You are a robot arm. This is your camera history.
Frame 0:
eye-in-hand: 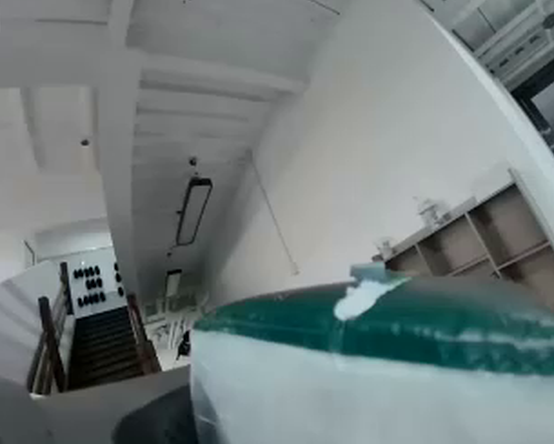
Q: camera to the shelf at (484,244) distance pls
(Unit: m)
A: approximately 0.88 m
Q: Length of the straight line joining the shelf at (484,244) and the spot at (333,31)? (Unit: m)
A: approximately 1.75 m
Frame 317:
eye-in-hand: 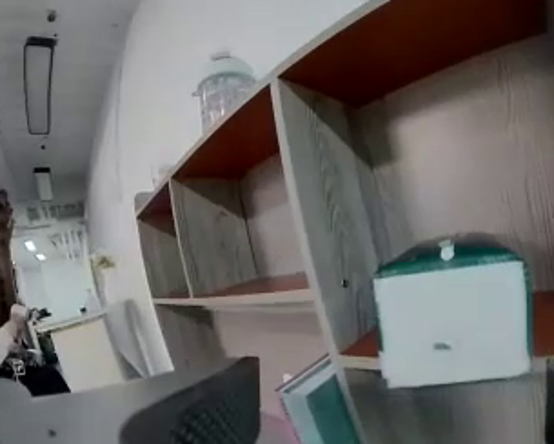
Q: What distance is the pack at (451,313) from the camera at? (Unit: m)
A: approximately 0.11 m
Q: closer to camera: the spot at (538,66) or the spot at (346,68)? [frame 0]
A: the spot at (346,68)
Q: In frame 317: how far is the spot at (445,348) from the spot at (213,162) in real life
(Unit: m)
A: approximately 0.43 m
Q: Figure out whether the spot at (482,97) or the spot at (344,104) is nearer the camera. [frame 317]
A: the spot at (482,97)
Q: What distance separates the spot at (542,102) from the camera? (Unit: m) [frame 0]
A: approximately 2.23 m
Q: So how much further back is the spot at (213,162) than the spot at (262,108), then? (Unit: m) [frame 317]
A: approximately 0.15 m
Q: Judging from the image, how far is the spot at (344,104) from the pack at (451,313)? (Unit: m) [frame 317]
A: approximately 0.28 m
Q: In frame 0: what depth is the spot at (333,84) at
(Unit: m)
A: approximately 1.77 m
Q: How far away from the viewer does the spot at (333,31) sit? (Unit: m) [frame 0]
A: approximately 1.74 m
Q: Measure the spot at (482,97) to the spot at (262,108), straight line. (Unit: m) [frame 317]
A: approximately 0.24 m
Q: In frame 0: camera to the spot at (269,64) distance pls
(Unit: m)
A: approximately 1.96 m
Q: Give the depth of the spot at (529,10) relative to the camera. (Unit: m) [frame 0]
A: approximately 1.41 m
